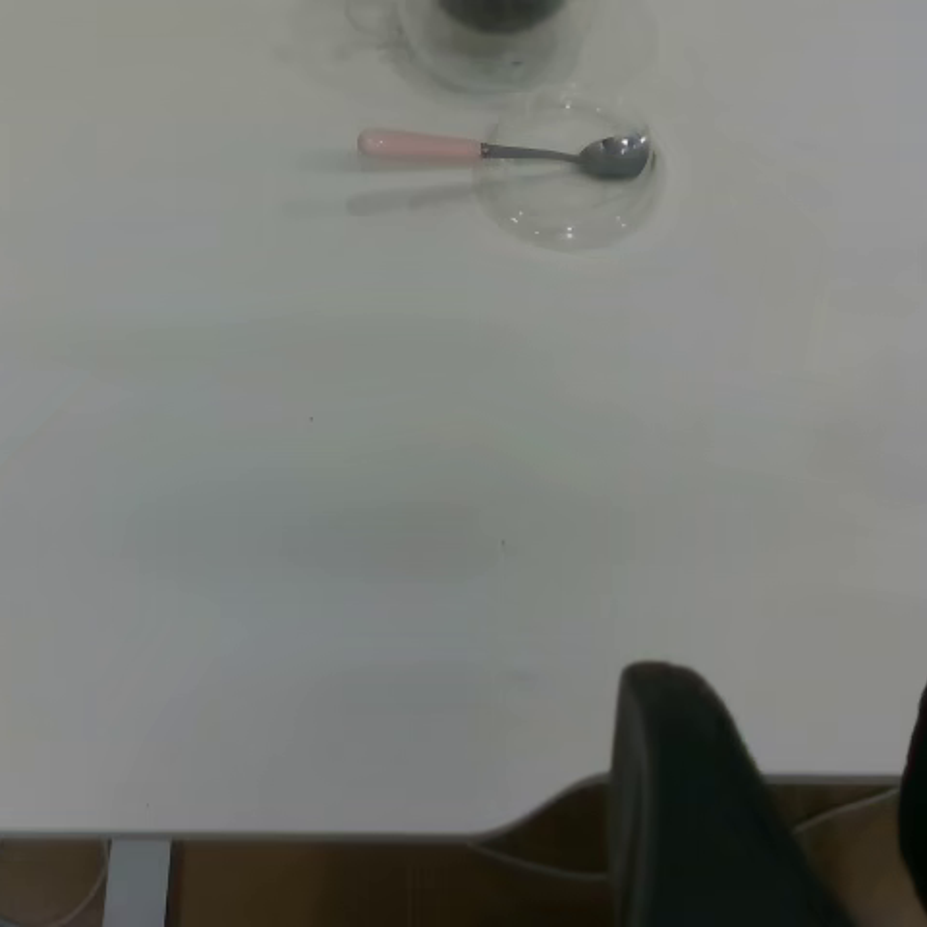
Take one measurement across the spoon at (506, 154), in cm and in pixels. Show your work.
Physical size: about 14.0 cm
Opposite edges: (359, 151), (649, 157)
Size in the image = sqrt((649 - 359)^2 + (157 - 151)^2) = 290 px
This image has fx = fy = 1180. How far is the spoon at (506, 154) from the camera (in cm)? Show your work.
Depth = focal length * physical size / size in the image = 1180 * 14.0 / 290 = 57.0 cm
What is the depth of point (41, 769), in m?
0.460
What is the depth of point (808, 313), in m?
0.537
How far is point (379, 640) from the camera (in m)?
0.479
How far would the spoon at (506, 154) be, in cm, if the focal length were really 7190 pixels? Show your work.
Depth = focal length * physical size / size in the image = 7190 * 14.0 / 290 = 347.1 cm
